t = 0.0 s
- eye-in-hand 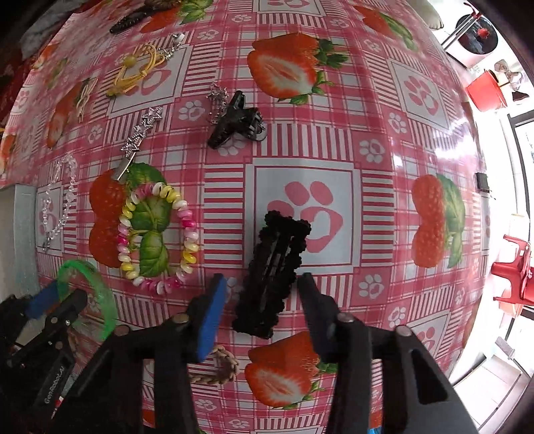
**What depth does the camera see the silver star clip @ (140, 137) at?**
11.6 cm

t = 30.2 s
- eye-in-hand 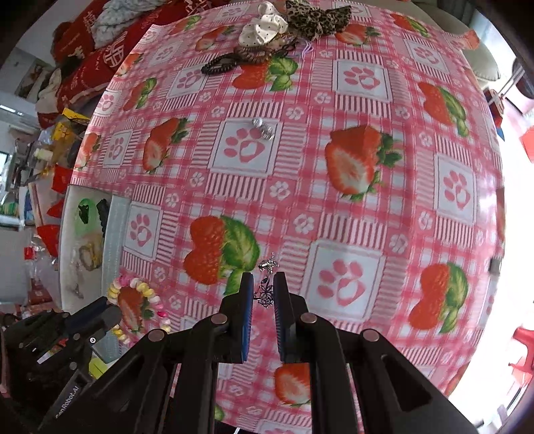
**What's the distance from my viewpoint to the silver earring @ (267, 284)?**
12.6 cm

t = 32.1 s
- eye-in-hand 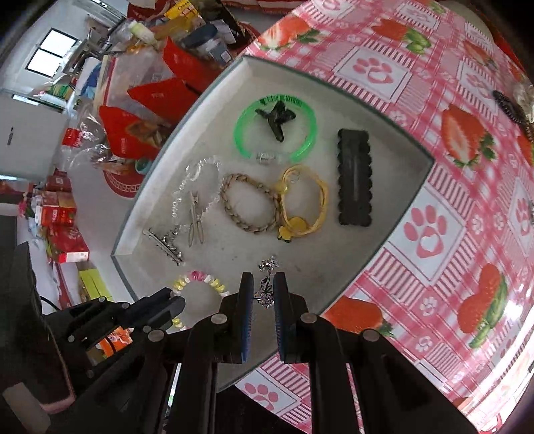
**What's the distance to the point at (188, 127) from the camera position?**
18.9 cm

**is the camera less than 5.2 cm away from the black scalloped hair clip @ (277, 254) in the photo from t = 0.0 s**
no

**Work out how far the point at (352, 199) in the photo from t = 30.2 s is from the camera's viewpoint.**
18.2 cm

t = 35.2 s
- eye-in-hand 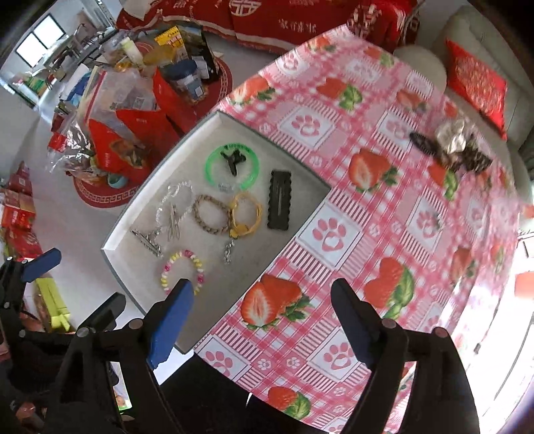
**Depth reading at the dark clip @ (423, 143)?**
26.8 cm

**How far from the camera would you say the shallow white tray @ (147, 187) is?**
27.0 cm

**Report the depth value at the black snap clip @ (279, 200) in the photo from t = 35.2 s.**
26.9 cm

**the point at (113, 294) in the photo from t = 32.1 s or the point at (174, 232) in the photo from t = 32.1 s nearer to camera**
the point at (174, 232) in the photo from t = 32.1 s

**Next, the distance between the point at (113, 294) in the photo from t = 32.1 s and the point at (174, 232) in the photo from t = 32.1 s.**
139.5 cm

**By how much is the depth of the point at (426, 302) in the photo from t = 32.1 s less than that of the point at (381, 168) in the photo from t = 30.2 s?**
4.5 cm

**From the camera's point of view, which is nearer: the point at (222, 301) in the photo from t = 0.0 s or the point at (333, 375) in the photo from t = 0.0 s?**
the point at (222, 301) in the photo from t = 0.0 s

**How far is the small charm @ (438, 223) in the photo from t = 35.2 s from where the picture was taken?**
25.1 cm

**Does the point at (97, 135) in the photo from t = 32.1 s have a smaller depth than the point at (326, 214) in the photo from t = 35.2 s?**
no

